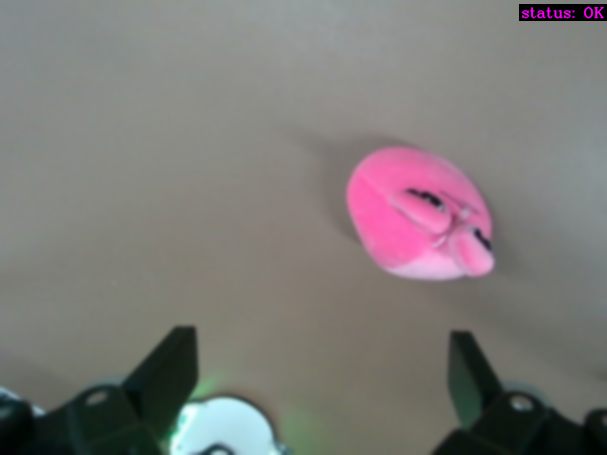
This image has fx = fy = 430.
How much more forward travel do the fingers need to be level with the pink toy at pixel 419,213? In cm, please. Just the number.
24.4

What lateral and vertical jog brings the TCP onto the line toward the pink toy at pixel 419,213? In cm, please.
7.5 to the right, then 2.4 up

